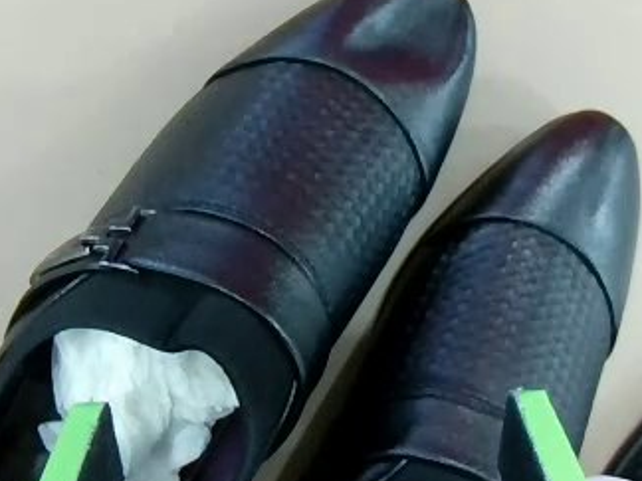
Can you tell me which is farther away, the surface at (498, 325) or the surface at (280, 16)? Return JSON.
Answer:
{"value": "surface at (280, 16)"}
The surface at (419, 92) is how far from the paper at (141, 414), in inches? Return JSON.
Answer:
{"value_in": 5.4}
whether the paper at (141, 414) is farther from the viewer than the surface at (258, 127)
Return JSON.
Answer:
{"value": false}
Say how far the surface at (280, 16) is from the surface at (0, 200). Answer in inches. Return JSON.
Answer:
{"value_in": 5.1}
How far is the surface at (528, 139) from me, looking through this camera, in inches? Return JSON.
Answer:
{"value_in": 10.4}
Distance of the surface at (528, 139) relative to the surface at (78, 6), in inches? Return JSON.
Answer:
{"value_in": 7.1}
How far is the surface at (78, 6) from where the picture was taken, in inches? Return JSON.
Answer:
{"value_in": 10.2}
Where along the depth axis is the surface at (0, 200), counting from the camera, in inches? Return JSON.
Answer:
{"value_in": 9.6}
